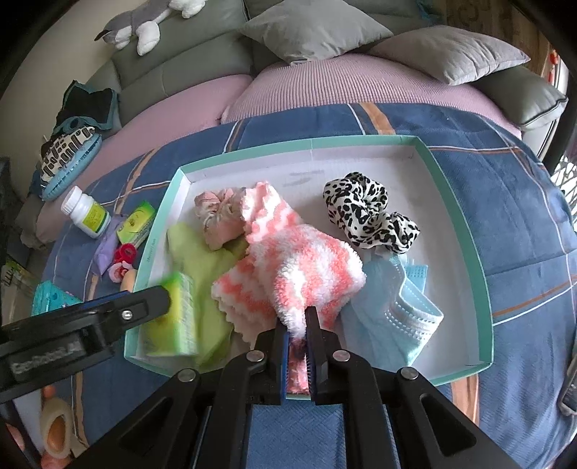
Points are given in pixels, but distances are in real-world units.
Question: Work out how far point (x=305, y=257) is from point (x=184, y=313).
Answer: Around 10.9 cm.

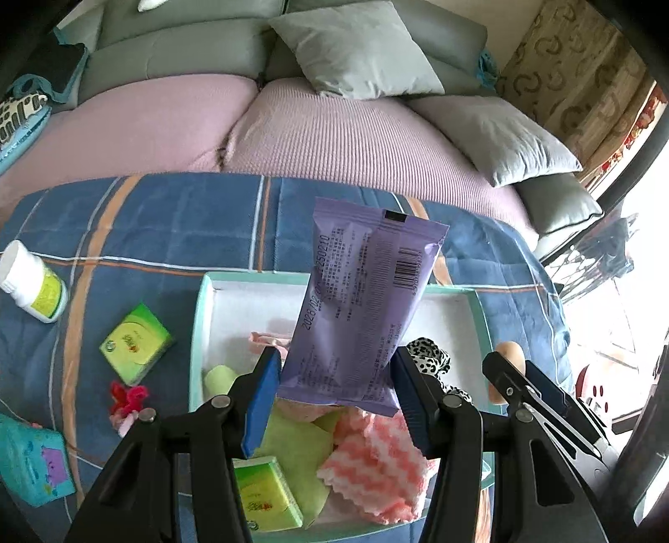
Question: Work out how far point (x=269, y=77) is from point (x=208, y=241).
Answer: Around 72.4 cm.

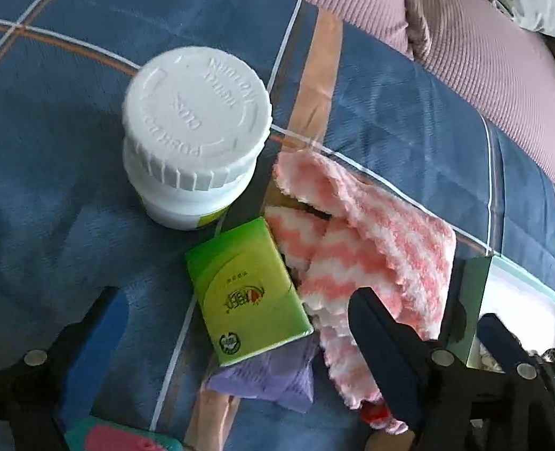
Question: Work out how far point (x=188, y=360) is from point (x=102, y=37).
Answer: Around 22.0 cm.

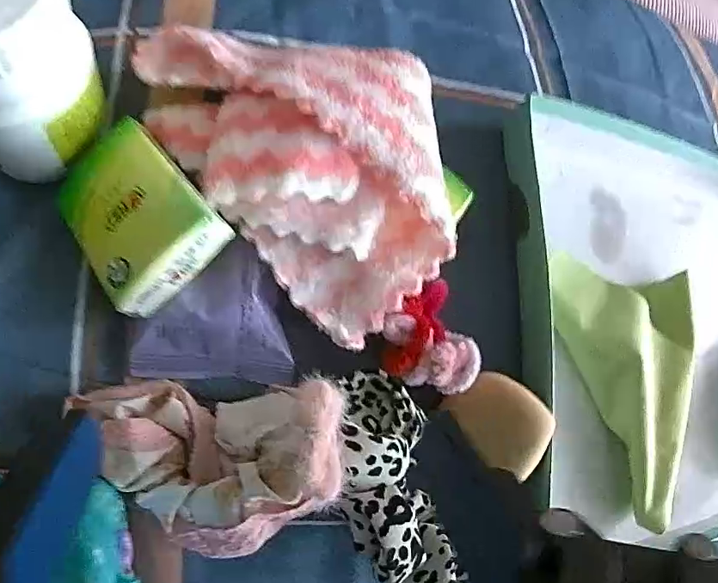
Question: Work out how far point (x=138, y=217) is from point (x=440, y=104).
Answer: Around 16.8 cm.

